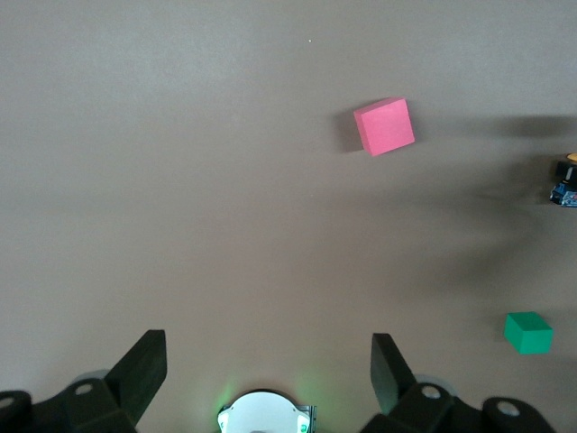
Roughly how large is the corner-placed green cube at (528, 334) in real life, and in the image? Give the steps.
Actual size ≈ 7.1 cm
Edges: (528, 312), (528, 354)
Size in pixels = 354 − 312 = 42 px
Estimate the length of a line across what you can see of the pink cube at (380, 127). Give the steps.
Actual size ≈ 6.6 cm
Edges: (360, 134), (409, 118)
Size in pixels = √((409 − 360)² + (134 − 118)²) = 52 px
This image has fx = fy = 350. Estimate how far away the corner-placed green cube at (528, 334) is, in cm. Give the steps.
Distance = focal length × actual size / size in pixels = 350 × 7.1 / 42 = 59.2 cm
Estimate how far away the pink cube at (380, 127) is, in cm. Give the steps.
Distance = focal length × actual size / size in pixels = 350 × 6.6 / 52 = 44.4 cm
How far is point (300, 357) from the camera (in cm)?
67.2
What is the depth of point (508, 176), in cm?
54.2
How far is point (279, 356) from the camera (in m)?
0.672
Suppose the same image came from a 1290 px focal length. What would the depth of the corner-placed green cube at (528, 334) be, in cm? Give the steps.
Distance = focal length × actual size / size in pixels = 1290 × 7.1 / 42 = 218.1 cm
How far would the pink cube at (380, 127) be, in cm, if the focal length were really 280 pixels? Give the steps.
Distance = focal length × actual size / size in pixels = 280 × 6.6 / 52 = 35.5 cm
